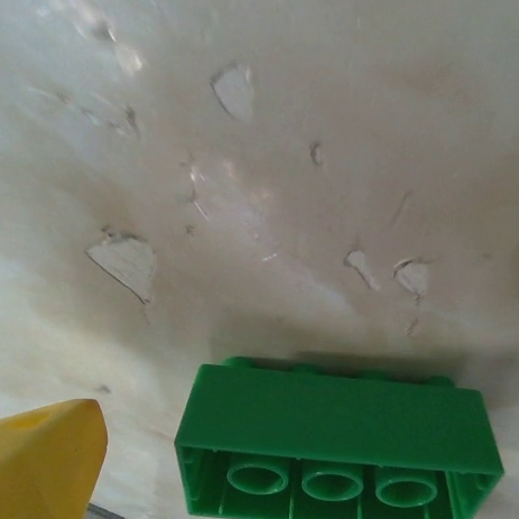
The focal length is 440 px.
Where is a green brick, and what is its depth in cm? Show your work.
Position in the image: (303, 443)
Edge pixels: (176, 438), (493, 438)
Size in the image = 493 - 176 = 317 px
True size ~ 6.3 cm
Distance = focal length * true size / size in the image = 440 * 6.3 / 317 = 8.7 cm
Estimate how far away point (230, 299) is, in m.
0.092
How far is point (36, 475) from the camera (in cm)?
7.2
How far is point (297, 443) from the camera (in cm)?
8.5
